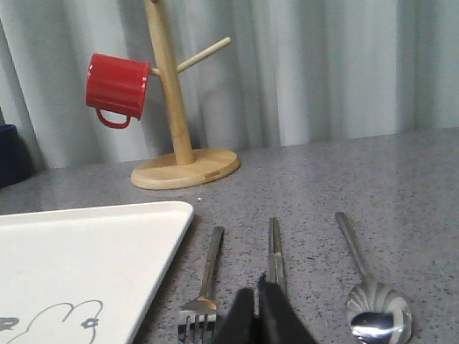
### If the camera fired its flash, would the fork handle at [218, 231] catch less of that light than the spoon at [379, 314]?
yes

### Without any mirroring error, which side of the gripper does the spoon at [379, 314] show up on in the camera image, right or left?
right

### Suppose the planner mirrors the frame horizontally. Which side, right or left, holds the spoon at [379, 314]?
left

